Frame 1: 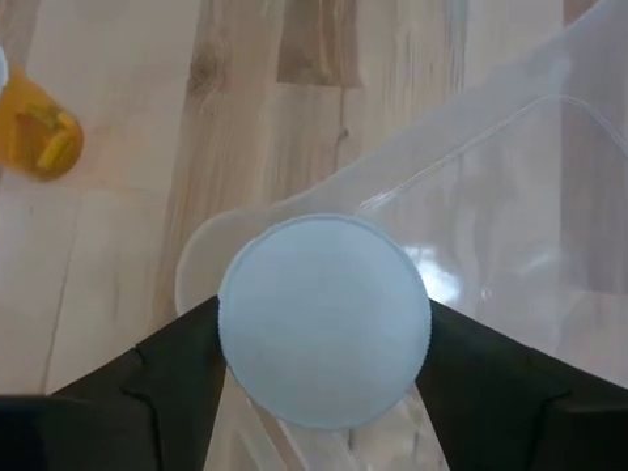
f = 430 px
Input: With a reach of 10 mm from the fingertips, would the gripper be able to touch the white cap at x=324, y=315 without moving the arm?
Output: Nope
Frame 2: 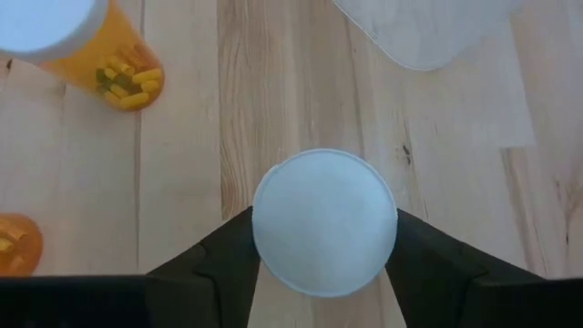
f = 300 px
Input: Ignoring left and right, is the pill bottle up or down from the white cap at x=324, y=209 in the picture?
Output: Up
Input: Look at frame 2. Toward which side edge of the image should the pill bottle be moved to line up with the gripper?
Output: Right
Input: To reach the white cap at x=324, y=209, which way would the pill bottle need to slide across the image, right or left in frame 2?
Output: Right
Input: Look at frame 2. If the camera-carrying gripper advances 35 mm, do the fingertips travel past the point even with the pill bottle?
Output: Yep
